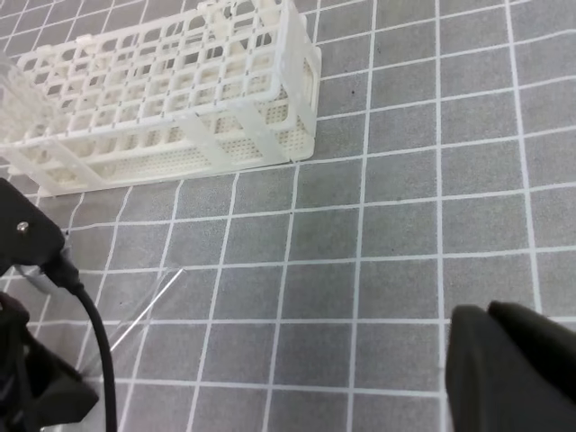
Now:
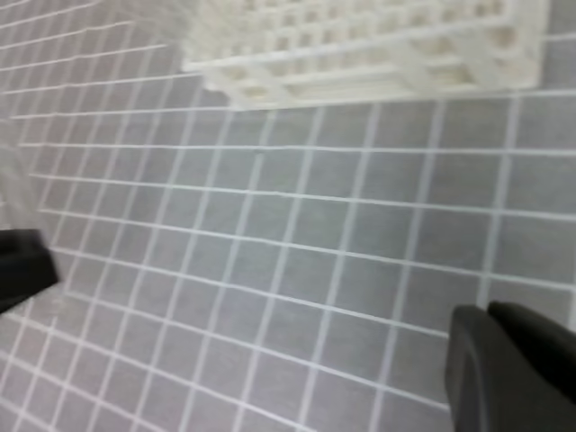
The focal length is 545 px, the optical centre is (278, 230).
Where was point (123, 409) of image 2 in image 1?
out of view
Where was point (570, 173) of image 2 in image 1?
[344, 224]
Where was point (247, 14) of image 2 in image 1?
[51, 102]
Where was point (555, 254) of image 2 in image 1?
[338, 294]
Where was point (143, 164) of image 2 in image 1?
out of view
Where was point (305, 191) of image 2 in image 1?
[111, 266]
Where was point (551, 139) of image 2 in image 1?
[327, 197]
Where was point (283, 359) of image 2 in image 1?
out of view
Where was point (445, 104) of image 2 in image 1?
[242, 176]
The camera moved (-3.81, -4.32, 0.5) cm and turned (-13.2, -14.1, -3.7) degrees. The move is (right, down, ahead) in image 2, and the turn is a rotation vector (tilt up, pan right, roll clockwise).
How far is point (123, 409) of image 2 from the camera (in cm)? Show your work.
Same point in image 1: out of view, so can't triangulate
Estimated depth ≈ 42.2 cm
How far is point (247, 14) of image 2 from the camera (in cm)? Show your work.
Same point in image 1: (51, 102)
Lens distortion: small
Corrected for the turn = (51, 102) rotated by (13.2, 14.1, 3.7) degrees = (197, -38)
Disparity in y = -38 - 14 = -52 px
Pixels from centre = -38 - 230 = -268 px
Depth = (focal length × move down - pixels from centre × move ahead) / disparity = (545 × (-4.32) - (-268) × 0.5) / (-52) = (-2354.4 - (-134)) / (-52) = -2220.4 / (-52) = 42.7 cm
